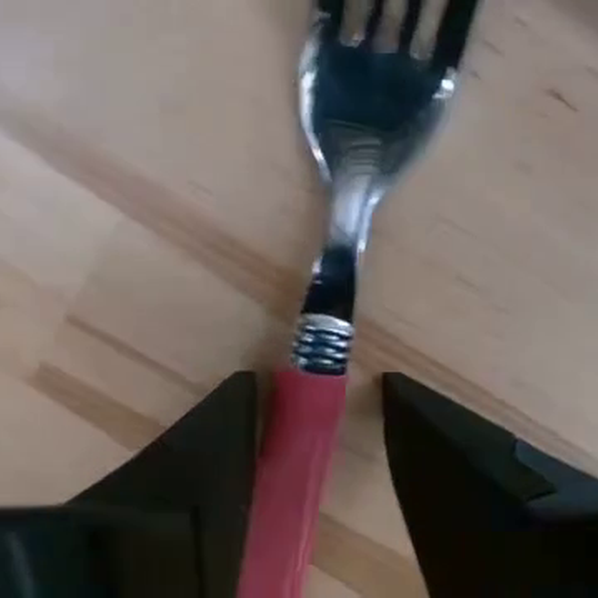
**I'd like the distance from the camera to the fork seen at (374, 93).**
~0.090 m

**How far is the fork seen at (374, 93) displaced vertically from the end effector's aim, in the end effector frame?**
0.056 m up

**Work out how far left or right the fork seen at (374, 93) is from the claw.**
0.006 m to the right

